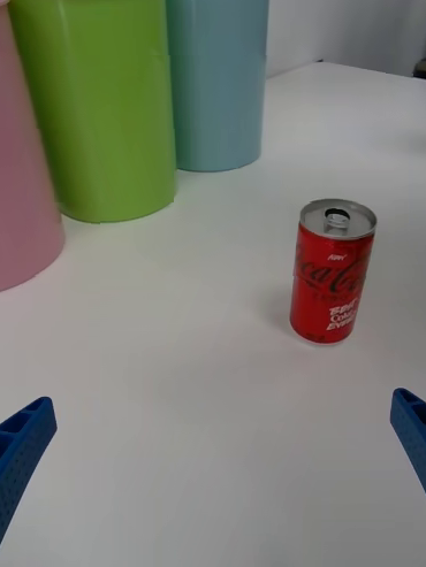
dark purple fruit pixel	No dark purple fruit in view
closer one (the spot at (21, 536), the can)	spot at (21, 536)
